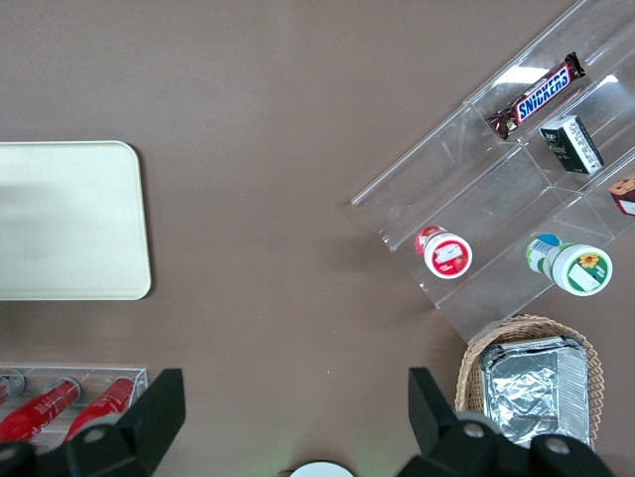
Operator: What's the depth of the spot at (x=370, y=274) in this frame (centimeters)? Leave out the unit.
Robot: 62
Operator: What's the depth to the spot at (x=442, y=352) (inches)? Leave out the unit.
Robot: 26
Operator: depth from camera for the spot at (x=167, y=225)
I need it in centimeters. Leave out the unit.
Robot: 62
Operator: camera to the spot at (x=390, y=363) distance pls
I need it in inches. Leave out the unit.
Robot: 26
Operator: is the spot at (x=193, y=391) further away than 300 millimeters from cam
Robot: yes
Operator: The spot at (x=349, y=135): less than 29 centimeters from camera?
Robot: no
